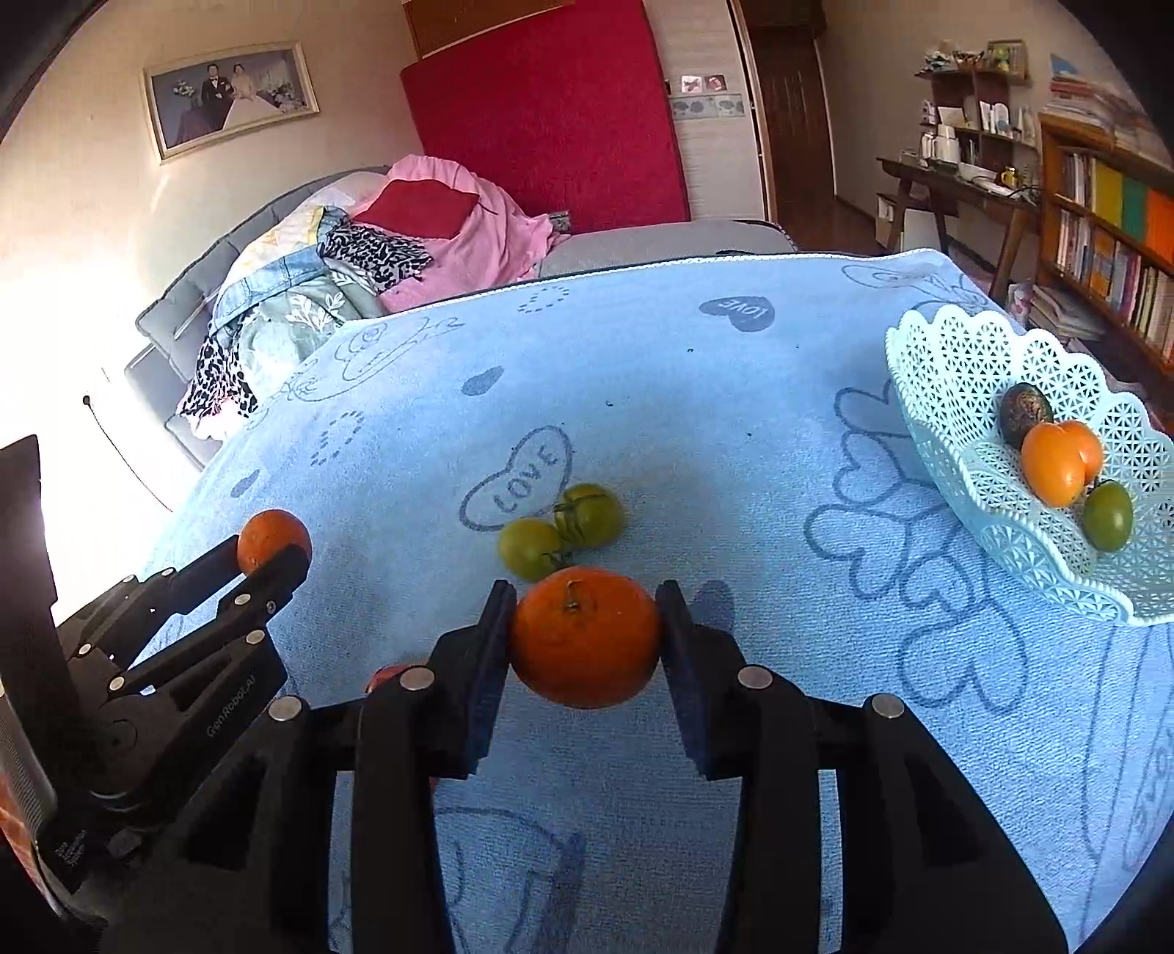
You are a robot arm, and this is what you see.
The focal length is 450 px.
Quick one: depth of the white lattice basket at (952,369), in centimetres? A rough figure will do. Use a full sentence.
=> From the viewpoint of this photo, the white lattice basket at (952,369) is 19 cm away.
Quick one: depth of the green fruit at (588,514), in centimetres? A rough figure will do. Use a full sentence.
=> From the viewpoint of this photo, the green fruit at (588,514) is 19 cm away.
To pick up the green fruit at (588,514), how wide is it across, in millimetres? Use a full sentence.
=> A gripper closing on the green fruit at (588,514) needs an opening of about 30 mm.
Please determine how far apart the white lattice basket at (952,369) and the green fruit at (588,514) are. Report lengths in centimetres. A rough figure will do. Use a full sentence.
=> Measured point to point, the white lattice basket at (952,369) and the green fruit at (588,514) are 22 cm apart.
